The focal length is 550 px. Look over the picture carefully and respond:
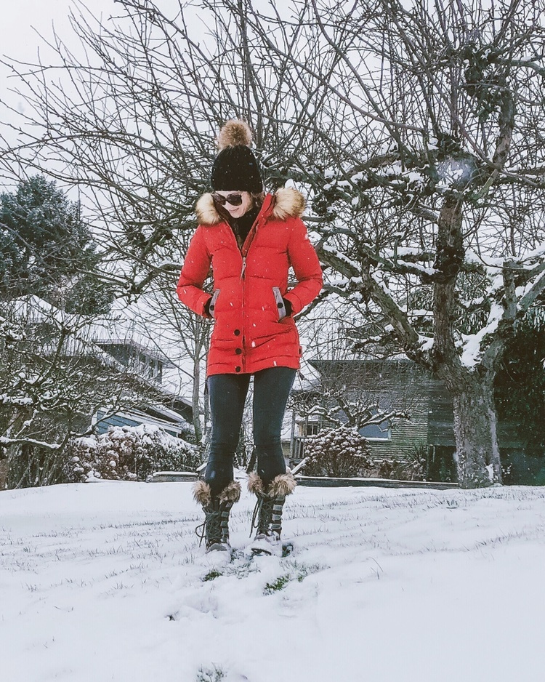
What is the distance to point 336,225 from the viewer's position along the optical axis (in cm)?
698

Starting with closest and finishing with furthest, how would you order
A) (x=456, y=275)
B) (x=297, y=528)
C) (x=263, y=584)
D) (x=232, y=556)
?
(x=263, y=584), (x=232, y=556), (x=297, y=528), (x=456, y=275)

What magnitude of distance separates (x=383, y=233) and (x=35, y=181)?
414 cm

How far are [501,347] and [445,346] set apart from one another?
0.83 meters

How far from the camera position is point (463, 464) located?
22.9ft

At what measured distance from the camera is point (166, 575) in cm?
248

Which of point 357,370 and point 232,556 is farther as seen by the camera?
point 357,370

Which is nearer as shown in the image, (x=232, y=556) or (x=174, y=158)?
(x=232, y=556)

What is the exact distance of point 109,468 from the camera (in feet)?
49.5

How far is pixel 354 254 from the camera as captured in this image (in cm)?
665

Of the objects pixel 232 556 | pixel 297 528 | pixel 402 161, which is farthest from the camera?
pixel 402 161

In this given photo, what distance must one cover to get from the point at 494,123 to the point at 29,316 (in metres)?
11.8

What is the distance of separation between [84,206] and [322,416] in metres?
14.3

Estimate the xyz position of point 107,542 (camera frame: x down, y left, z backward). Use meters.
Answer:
(1.42, 1.17, -3.86)

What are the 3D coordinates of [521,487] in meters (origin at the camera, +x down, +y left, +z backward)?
(1.61, -2.73, -5.99)

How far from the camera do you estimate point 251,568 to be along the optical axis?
246 cm

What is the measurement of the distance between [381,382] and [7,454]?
11314 millimetres

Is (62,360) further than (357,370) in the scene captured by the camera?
No

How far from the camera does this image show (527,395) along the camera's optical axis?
1168 centimetres

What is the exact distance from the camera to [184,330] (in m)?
15.8

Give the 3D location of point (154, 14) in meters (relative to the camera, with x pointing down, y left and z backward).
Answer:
(-2.94, 1.06, -4.90)

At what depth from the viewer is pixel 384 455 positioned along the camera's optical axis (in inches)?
794

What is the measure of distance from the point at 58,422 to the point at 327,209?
39.8 feet
